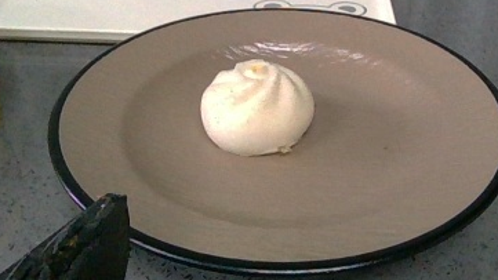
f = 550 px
[INFO] the plate at (407, 149) along-axis distance ahead of gripper: 150 mm.
[INFO] gripper lateral delta to the plate at (407, 149): 48 mm right.
